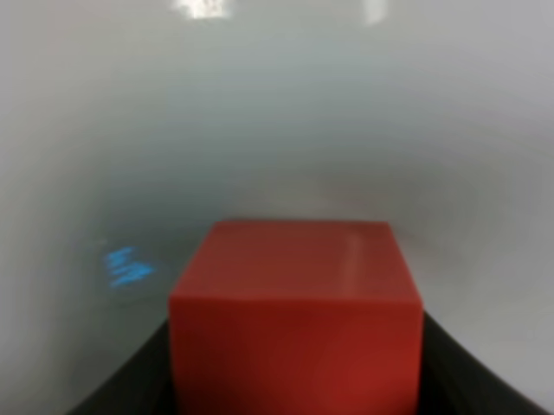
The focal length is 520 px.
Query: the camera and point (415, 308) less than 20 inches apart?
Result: Yes.
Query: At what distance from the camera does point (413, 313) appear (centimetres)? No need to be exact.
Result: 25 centimetres.
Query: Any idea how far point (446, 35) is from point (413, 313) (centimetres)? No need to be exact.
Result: 22 centimetres.
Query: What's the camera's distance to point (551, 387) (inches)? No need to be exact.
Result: 17 inches.
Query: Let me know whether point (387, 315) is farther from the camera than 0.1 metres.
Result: Yes.
